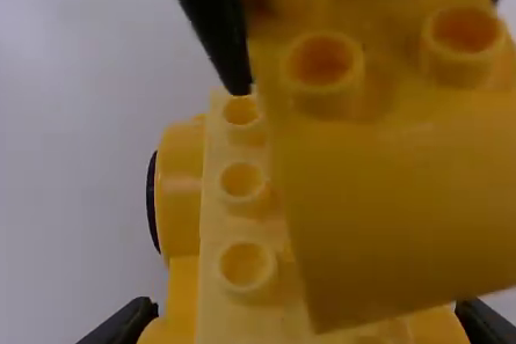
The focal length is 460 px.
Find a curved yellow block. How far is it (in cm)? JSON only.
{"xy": [177, 182], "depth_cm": 8.8}
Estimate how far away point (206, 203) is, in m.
0.079
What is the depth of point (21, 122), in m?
0.147
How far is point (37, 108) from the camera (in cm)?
15.0
